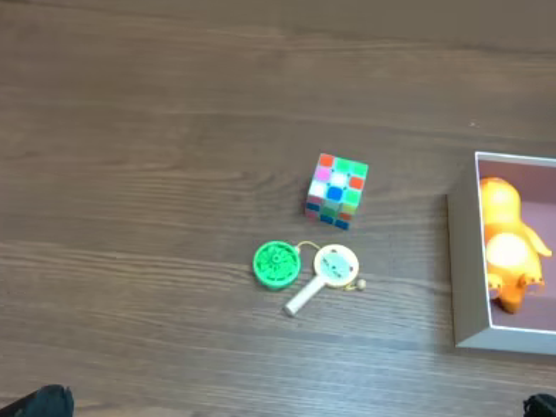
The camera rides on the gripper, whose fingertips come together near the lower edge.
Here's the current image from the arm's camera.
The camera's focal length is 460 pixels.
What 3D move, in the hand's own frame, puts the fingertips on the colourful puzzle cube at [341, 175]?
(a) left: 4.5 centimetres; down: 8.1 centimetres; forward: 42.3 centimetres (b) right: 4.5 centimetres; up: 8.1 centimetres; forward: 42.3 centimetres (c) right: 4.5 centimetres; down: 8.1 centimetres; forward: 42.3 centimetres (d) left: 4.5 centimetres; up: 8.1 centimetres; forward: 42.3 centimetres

c

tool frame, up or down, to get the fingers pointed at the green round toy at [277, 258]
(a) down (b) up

a

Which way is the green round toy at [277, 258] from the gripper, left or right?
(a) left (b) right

a

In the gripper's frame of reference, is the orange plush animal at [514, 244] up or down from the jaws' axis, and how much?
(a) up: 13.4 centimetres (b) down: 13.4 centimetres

b

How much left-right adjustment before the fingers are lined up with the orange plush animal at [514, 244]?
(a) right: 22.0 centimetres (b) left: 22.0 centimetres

a

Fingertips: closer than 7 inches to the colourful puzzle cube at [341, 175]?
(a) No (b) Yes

a

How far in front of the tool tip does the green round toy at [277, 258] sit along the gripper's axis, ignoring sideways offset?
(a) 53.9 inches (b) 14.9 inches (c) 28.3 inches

b

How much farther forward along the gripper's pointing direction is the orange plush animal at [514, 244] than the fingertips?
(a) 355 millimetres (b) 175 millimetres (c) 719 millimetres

a

